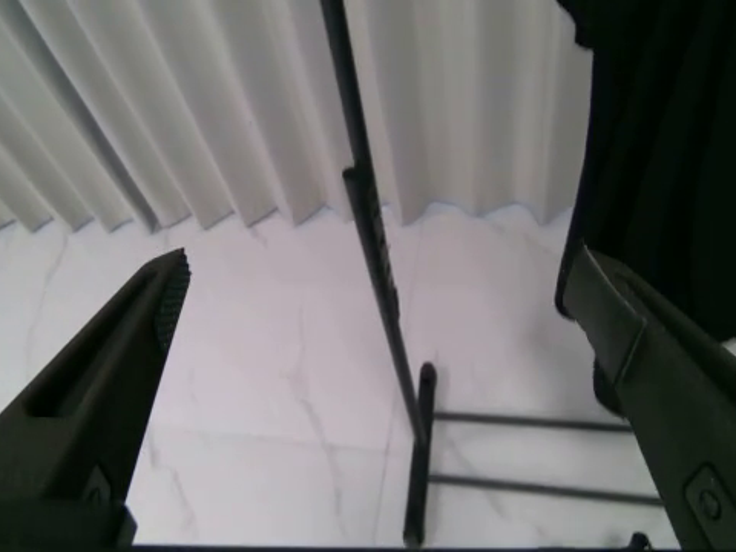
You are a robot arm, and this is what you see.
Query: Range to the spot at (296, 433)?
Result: roughly 117 cm
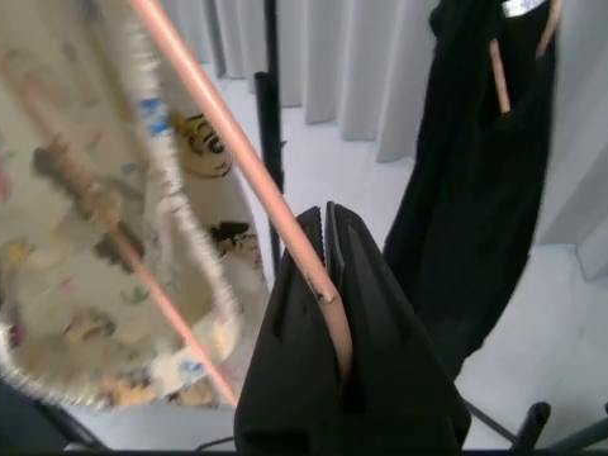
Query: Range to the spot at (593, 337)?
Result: roughly 121 cm
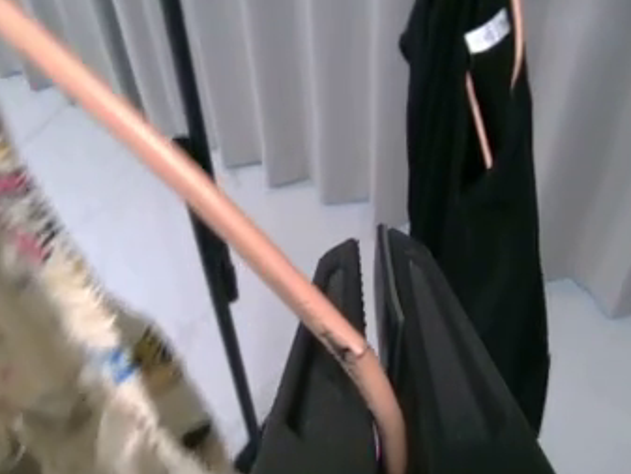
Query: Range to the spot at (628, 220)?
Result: roughly 130 cm
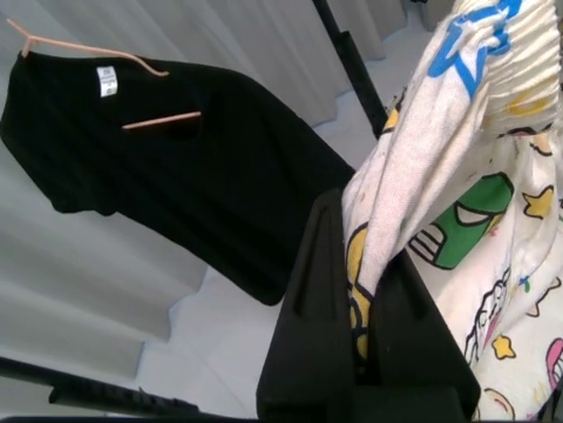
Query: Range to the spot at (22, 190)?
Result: roughly 109 cm
